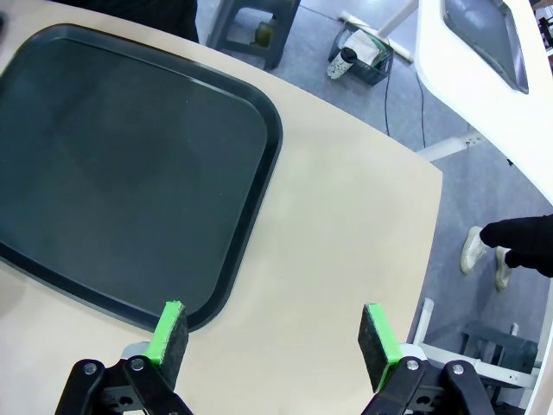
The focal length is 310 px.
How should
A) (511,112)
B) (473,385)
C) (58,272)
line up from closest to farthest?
(473,385), (58,272), (511,112)

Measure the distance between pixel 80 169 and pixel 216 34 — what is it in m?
1.089

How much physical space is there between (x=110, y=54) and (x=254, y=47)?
3.465 feet

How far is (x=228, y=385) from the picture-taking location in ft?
0.965

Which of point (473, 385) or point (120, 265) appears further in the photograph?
point (120, 265)

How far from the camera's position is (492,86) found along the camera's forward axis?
1.645ft

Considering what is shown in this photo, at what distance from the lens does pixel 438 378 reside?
8.3 centimetres

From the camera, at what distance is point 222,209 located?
307mm

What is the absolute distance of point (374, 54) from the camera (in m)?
1.380

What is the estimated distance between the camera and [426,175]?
1.312ft

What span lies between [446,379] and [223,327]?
0.830 ft

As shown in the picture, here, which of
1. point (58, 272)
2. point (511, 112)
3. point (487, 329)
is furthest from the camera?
point (487, 329)

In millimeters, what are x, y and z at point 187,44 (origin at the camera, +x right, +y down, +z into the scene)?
(-104, -197, 315)

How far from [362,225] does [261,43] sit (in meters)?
1.174

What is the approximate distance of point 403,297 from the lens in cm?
36.5

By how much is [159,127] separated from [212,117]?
57mm

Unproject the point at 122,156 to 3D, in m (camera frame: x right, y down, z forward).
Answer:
(-0.155, -0.058, 0.282)

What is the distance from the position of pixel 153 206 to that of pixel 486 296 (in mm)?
1932

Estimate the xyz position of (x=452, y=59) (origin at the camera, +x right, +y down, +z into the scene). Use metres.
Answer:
(0.326, -0.291, 0.471)

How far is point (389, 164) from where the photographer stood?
37.9 centimetres

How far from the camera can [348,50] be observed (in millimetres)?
1231

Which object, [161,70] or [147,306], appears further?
[161,70]

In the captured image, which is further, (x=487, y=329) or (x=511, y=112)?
(x=487, y=329)
